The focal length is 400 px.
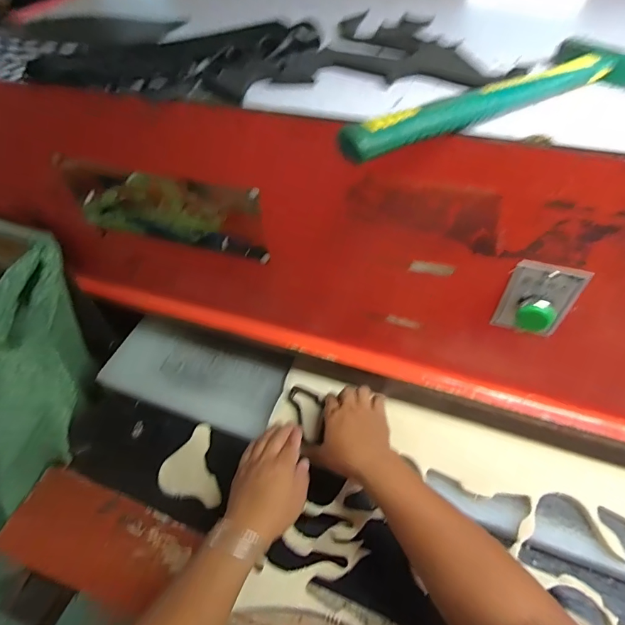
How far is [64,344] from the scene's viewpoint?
0.649m

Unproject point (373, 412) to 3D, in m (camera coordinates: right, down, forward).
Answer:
(0.082, 0.133, 0.537)

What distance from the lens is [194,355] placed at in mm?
686

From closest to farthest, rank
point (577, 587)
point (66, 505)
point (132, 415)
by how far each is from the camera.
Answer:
point (577, 587) → point (66, 505) → point (132, 415)

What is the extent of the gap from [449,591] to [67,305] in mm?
640

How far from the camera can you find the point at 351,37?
49.4 cm

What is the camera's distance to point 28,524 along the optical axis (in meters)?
0.549

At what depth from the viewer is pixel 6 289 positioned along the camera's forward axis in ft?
1.810

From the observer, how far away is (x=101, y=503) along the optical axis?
1.826 ft

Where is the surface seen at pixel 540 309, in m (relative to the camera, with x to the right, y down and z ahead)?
(0.219, -0.003, 0.386)

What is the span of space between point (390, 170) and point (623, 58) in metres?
0.221

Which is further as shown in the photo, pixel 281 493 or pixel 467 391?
pixel 467 391

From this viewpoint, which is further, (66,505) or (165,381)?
(165,381)

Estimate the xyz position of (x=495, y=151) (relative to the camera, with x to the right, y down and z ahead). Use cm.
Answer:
(14.6, -12.9, 32.2)

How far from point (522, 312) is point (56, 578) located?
0.664 metres

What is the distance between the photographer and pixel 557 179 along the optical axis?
31.3cm

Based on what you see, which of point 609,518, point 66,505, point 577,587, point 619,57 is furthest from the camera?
point 66,505

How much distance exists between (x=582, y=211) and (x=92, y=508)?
0.669m

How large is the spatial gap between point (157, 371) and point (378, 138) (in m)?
0.539

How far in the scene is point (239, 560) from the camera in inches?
16.11

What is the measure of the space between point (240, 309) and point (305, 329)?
0.119 metres

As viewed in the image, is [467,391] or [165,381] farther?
[165,381]

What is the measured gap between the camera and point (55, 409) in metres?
0.542
